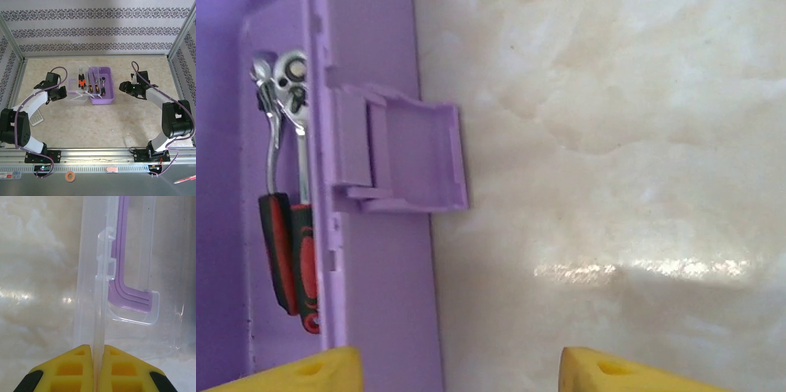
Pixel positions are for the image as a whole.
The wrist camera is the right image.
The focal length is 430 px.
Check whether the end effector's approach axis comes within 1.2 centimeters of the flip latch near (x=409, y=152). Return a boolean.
false
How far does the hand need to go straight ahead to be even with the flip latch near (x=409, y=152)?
approximately 3.8 inches
